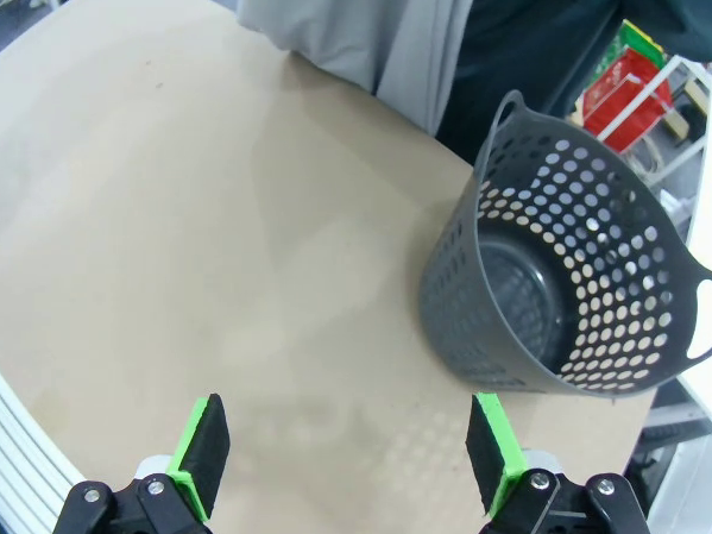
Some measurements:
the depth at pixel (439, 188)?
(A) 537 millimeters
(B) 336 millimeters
A
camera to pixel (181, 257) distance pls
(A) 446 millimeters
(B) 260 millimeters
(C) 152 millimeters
A
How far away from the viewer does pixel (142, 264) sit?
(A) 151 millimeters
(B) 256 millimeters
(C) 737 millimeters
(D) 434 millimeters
D
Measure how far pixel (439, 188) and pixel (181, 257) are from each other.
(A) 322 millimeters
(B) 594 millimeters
A
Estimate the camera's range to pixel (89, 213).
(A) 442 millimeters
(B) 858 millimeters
A
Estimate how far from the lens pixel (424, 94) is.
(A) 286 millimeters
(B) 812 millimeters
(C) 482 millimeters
C
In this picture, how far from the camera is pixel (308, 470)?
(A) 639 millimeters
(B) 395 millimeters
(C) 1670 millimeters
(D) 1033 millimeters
B
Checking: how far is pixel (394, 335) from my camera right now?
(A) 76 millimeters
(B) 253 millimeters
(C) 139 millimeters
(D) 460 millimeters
D
